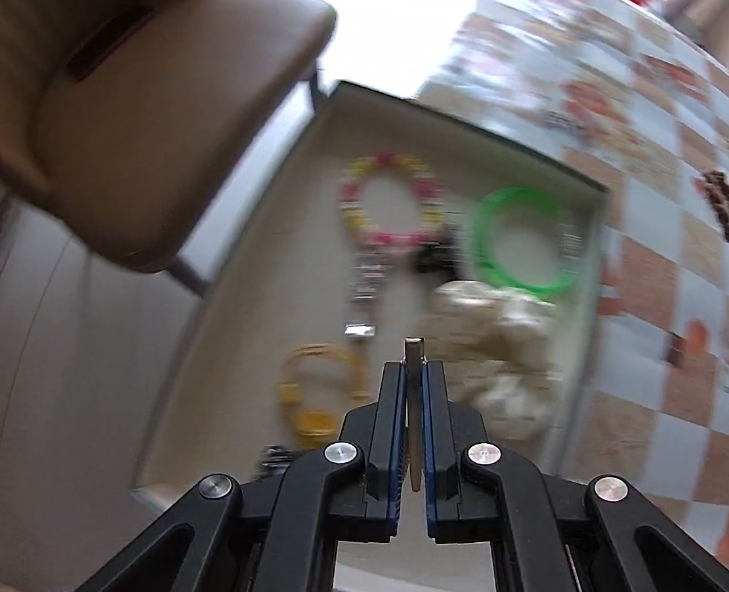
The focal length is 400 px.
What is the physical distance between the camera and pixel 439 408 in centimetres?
9.5

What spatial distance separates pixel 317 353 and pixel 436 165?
0.151 m

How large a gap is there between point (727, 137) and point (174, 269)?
0.731 meters

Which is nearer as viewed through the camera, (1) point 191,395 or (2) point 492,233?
(1) point 191,395

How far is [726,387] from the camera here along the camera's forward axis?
23.7cm

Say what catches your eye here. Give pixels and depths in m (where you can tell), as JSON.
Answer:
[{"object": "shallow grey box", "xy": [592, 242], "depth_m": 0.245}, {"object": "thin metal clip", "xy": [413, 350]}]

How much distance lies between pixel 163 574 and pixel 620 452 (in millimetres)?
278

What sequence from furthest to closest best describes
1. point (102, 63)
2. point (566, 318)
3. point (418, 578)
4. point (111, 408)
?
1. point (111, 408)
2. point (102, 63)
3. point (566, 318)
4. point (418, 578)

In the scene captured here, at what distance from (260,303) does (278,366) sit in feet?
0.128

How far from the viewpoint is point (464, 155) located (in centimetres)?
26.7

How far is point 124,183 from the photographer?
39.4cm

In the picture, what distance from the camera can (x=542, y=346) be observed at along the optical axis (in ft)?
0.661

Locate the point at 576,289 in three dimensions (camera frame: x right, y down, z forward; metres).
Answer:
(0.141, -0.003, 0.245)

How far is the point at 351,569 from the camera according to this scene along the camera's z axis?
198 millimetres

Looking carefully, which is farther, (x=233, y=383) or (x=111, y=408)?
(x=111, y=408)

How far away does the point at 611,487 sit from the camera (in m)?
0.060

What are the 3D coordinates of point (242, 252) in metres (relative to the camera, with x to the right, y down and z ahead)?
(-0.071, -0.024, 0.227)

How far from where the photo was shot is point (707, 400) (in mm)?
234
